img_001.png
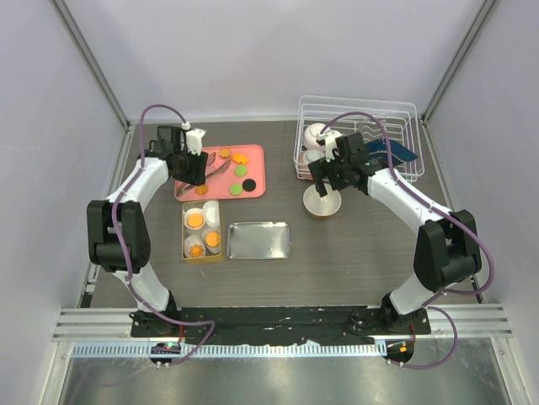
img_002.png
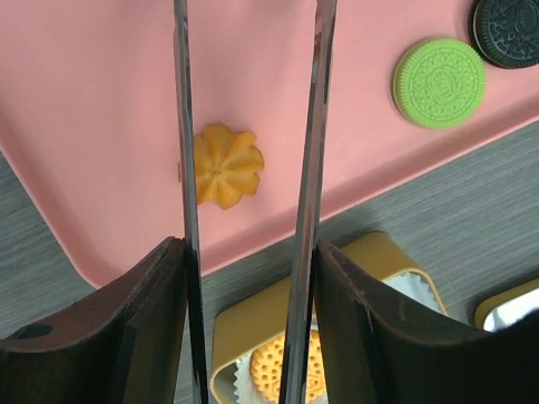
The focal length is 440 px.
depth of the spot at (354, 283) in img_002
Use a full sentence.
The spot at (354, 283) in img_002 has a depth from the camera of 4.0 inches.
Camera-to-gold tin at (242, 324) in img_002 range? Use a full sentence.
Judging by eye, the gold tin at (242, 324) in img_002 is 8.7 inches from the camera.
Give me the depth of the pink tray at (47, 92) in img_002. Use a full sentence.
The pink tray at (47, 92) in img_002 appears at a camera distance of 8.2 inches.
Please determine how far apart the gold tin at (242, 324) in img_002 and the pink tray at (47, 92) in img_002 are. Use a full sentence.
The Euclidean distance from the gold tin at (242, 324) in img_002 to the pink tray at (47, 92) in img_002 measures 5.9 inches.
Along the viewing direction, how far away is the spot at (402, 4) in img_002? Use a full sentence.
The distance between the lens and the spot at (402, 4) in img_002 is 8.2 inches.
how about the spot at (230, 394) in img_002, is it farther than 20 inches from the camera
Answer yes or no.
No.
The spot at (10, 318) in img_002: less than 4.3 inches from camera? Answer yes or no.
No.
